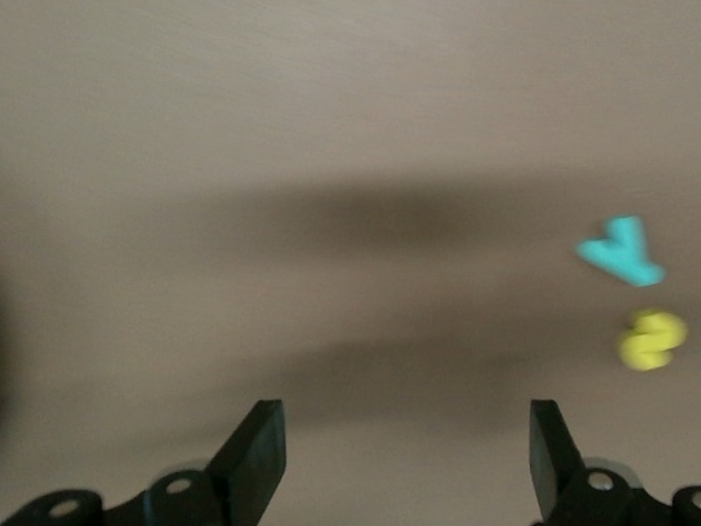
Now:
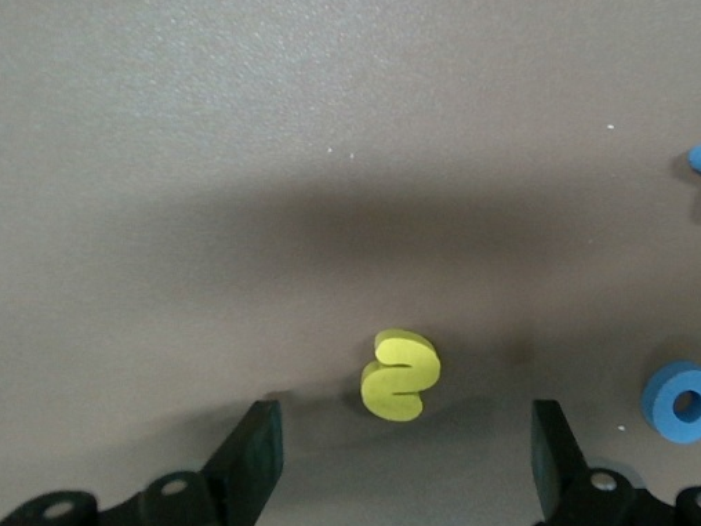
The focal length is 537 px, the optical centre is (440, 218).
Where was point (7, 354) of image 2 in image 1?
[413, 299]
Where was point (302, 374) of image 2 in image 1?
[584, 333]
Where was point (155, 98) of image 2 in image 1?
[533, 146]
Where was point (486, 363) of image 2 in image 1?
[697, 339]
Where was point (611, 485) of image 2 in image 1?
on the gripper
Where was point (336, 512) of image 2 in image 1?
[585, 428]
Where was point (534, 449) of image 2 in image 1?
on the gripper
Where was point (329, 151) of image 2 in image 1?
[629, 190]
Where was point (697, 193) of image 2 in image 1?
out of view
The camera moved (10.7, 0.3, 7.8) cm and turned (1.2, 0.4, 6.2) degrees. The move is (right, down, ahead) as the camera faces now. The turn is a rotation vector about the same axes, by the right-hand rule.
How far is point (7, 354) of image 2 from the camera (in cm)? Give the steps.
Same point in image 1: (413, 299)
Lens distortion: small
Corrected for the turn = (413, 299) rotated by (-1.2, -0.4, -6.2) degrees = (419, 313)
Shift in x = 419 - 7 = 412 px
Pixels from centre = 419 - 440 = -21 px
Depth = (focal length × move right - pixels from centre × move ahead) / shift = (537 × 10.7 - (-21) × 7.8) / 412 = (5745.9 - (-163.8)) / 412 = 5909.7 / 412 = 14.3 cm
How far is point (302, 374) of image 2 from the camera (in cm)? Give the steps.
Same point in image 1: (584, 333)
Lens distortion: small
Corrected for the turn = (584, 333) rotated by (-1.2, -0.4, -6.2) degrees = (593, 328)
Shift in x = 593 - 302 = 291 px
Pixels from centre = 593 - 440 = 153 px
Depth = (focal length × move right - pixels from centre × move ahead) / shift = (537 × 10.7 - 153 × 7.8) / 291 = (5745.9 - 1193.4) / 291 = 4552.5 / 291 = 15.6 cm
